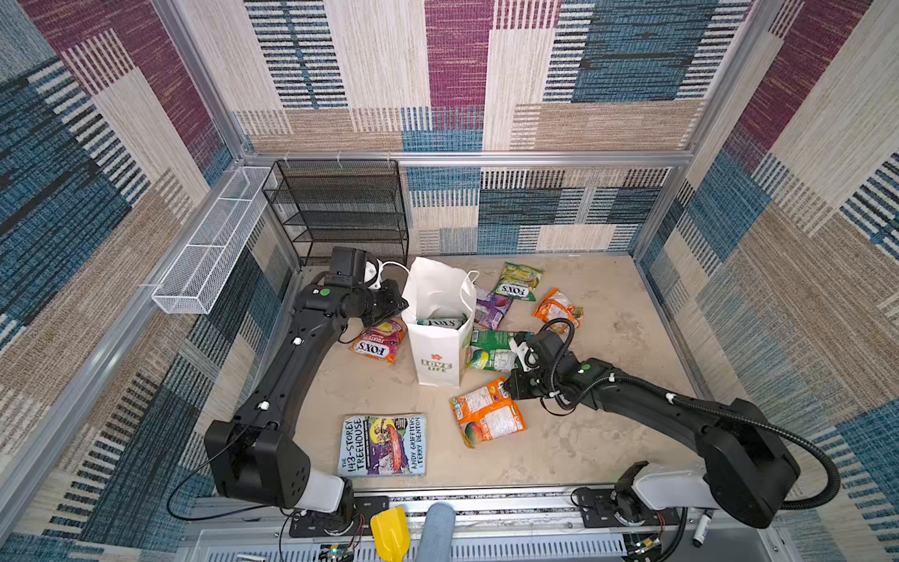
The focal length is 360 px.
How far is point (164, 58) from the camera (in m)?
0.709
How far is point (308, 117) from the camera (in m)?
0.889
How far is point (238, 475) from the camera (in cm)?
43.3
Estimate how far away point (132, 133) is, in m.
0.632
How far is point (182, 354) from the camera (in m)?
0.738
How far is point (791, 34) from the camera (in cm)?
70.3
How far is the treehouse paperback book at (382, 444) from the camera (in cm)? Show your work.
Edges: (339, 444), (425, 444)
True size ≈ 19.7 cm
Apparent size = 425 − 339 = 86 px
Distance = focal length × true size / apparent size = 360 × 19.7 / 86 = 82.5 cm
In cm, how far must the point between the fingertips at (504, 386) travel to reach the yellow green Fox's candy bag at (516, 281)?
37.8
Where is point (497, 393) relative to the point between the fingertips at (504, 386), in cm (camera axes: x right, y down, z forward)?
-1.7, 1.8, 0.2
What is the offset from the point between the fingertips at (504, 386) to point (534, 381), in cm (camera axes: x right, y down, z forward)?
4.7, -4.1, -12.2
